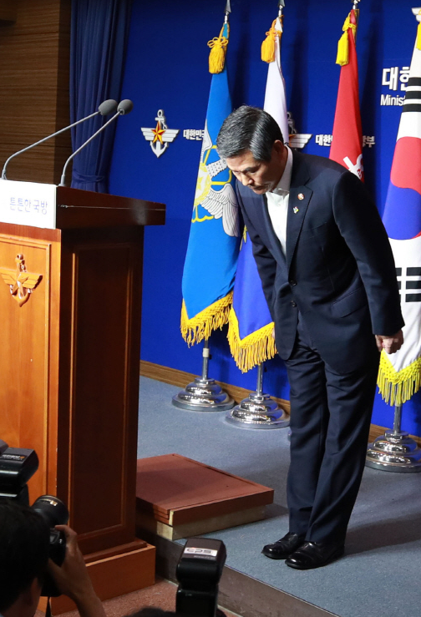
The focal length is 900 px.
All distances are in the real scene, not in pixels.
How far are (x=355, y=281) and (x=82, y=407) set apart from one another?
925 mm

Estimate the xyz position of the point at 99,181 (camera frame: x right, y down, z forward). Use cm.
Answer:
(-70, -80, 569)

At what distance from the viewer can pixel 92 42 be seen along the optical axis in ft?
18.2

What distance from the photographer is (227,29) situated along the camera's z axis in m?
4.80

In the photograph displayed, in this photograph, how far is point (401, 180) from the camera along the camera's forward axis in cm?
401

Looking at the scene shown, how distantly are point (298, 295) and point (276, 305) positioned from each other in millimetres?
137

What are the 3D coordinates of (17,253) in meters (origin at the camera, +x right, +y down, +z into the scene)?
(-0.58, -0.17, 2.71)

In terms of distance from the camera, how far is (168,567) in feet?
9.97

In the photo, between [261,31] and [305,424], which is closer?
[305,424]

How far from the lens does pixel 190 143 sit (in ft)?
17.2

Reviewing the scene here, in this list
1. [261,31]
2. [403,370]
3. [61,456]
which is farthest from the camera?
[261,31]

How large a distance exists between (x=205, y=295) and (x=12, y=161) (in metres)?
1.94

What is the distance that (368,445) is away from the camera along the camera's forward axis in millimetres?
4212

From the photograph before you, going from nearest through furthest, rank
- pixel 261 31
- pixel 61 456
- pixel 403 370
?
pixel 61 456 → pixel 403 370 → pixel 261 31

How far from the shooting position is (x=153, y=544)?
3111 mm

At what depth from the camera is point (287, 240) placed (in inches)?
110

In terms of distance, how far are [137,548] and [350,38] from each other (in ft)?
8.41

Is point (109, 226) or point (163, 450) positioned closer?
point (109, 226)

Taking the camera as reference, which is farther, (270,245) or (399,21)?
(399,21)

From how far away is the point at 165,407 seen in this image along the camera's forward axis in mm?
4868

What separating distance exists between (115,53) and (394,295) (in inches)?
135

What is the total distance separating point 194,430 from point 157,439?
0.87ft

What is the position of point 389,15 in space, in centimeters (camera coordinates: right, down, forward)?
(83, -136, 424)
